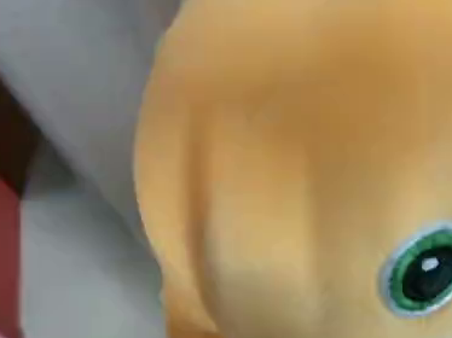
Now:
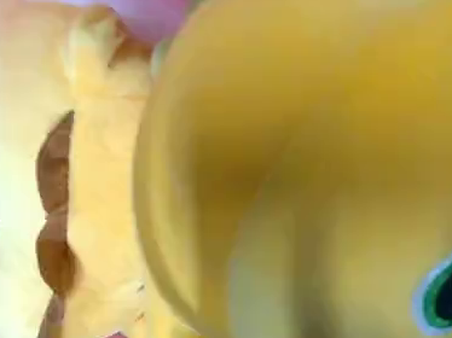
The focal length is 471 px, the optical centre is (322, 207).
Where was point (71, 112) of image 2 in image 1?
out of view
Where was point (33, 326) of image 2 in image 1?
out of view
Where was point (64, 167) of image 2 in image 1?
out of view
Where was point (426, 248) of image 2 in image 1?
moved
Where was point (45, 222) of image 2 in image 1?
out of view
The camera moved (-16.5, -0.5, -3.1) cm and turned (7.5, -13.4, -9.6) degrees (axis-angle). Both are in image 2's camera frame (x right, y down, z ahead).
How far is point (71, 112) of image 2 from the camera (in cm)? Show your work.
Same point in image 1: out of view, so can't triangulate
Depth ≈ 15.6 cm
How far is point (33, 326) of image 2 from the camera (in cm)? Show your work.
Same point in image 1: out of view, so can't triangulate
Depth ≈ 22.4 cm
